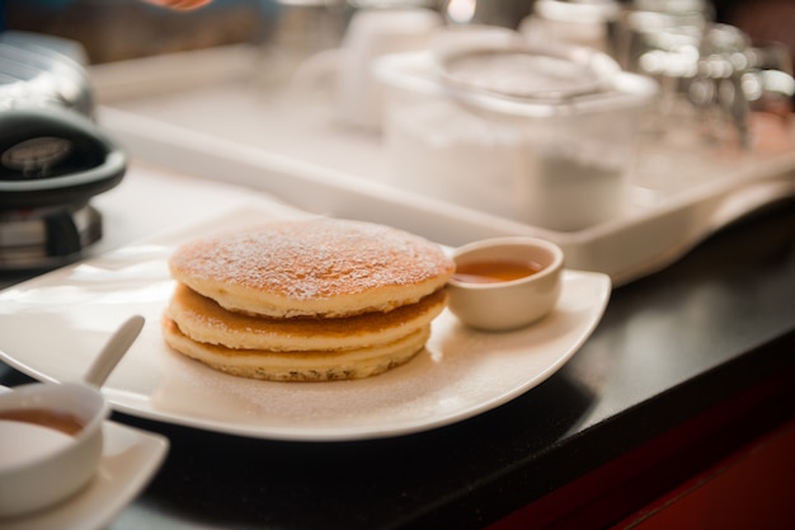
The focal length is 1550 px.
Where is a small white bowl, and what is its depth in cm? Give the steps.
Location: (508, 291)
Edges: (448, 303), (563, 263)
Size in pixels = √((563 - 448)² + (303 - 263)²) = 122 px
Real size ≈ 6.3 cm
Distance = focal length · real size / size in pixels = 1550 · 6.3 / 122 = 80.0 cm
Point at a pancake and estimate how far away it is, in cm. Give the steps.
Location: (311, 268)
Edges: (169, 268), (454, 268)
Size in pixels = 454 - 169 = 285 px
Real size ≈ 13.9 cm
Distance = focal length · real size / size in pixels = 1550 · 13.9 / 285 = 75.6 cm
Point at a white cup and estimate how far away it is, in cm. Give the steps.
Location: (371, 47)
Edges: (340, 117), (405, 9)
Size in pixels = √((405 - 340)² + (117 - 9)²) = 126 px
Real size ≈ 9.9 cm
Distance = focal length · real size / size in pixels = 1550 · 9.9 / 126 = 121.8 cm
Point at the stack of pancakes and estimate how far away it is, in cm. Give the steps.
Location: (305, 299)
Edges: (168, 306), (442, 291)
Size in pixels = √((442 - 168)² + (306 - 291)²) = 274 px
Real size ≈ 13.2 cm
Distance = focal length · real size / size in pixels = 1550 · 13.2 / 274 = 74.7 cm
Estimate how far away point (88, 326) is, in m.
0.775
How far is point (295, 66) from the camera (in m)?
1.333
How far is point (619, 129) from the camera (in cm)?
95.8
